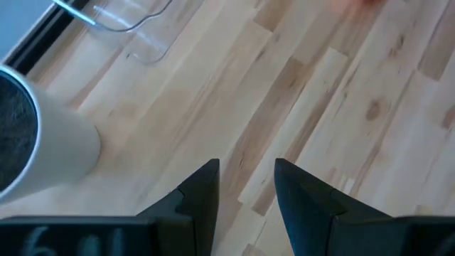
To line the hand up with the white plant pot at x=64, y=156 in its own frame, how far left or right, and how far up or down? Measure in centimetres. Left by 18.1 cm, down by 5.1 cm
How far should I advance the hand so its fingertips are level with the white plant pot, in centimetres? ~11.5 cm
